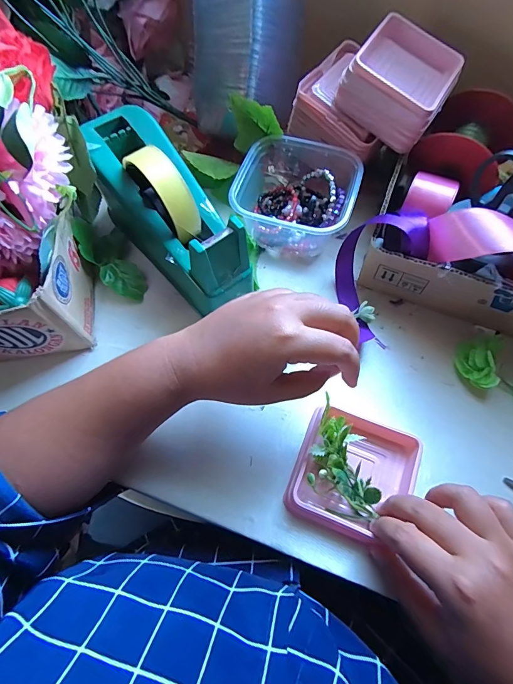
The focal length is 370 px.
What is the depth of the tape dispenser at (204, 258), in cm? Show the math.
Opposite edges: (91, 120), (239, 296)
Physical size ≈ 21.3 cm
Size in pixels = √((239 − 91)² + (296 − 120)²) = 230 px
Distance from the camera = focal length × physical size ÷ size in pixels = 370 × 21.3 ÷ 230 = 34.3 cm
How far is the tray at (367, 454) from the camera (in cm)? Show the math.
Opposite edges: (298, 453), (412, 493)
Physical size ≈ 9.7 cm
Size in pixels = √((412 − 298)² + (493 − 453)²) = 121 px
Distance from the camera = focal length × physical size ÷ size in pixels = 370 × 9.7 ÷ 121 = 29.7 cm
